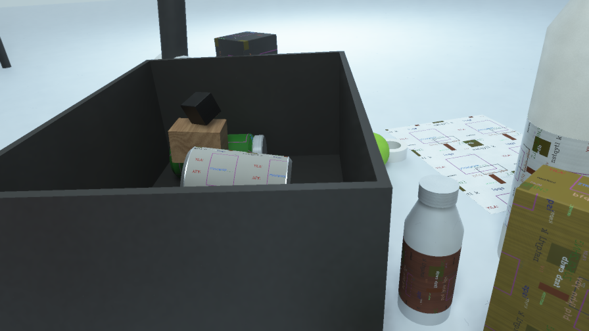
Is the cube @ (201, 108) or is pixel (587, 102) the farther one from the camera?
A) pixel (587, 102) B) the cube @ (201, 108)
B

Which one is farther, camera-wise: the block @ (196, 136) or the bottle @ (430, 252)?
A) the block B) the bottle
A

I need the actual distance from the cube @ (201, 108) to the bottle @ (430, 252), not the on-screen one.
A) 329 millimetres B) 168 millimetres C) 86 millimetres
A

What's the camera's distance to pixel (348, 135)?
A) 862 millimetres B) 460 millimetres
B

